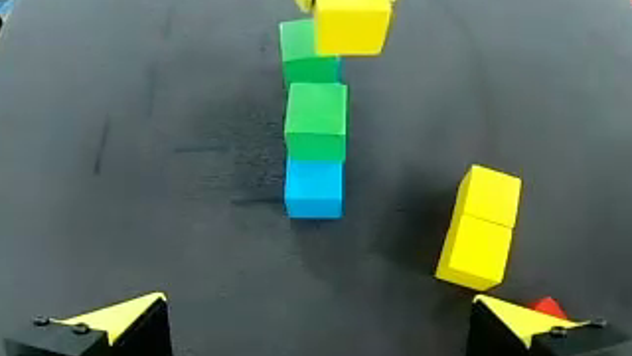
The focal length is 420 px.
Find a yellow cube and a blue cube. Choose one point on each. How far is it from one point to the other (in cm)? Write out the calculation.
Yellow cube: at (352, 2), depth ≈ 16.6 cm
Blue cube: at (313, 180), depth ≈ 21.9 cm
Offset in the image plane ≈ 7.9 cm
Depth offset = 21.9 − 16.6 = 5.3 cm
Distance = √(offset in the image plane² + depth offset²) = √(7.9² + 5.3²) = 9.5 cm
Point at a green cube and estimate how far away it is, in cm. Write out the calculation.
Location: (318, 105)
Edge pixels: (316, 84), (316, 161)
Span in the image = 161 − 84 = 77 px
Real span ≈ 4.0 cm
Distance from the camera = focal length × real span ÷ span in the image = 420 × 4.0 ÷ 77 = 21.8 cm
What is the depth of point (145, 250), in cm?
23.4
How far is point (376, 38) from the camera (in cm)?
17.8
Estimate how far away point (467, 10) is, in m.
0.323
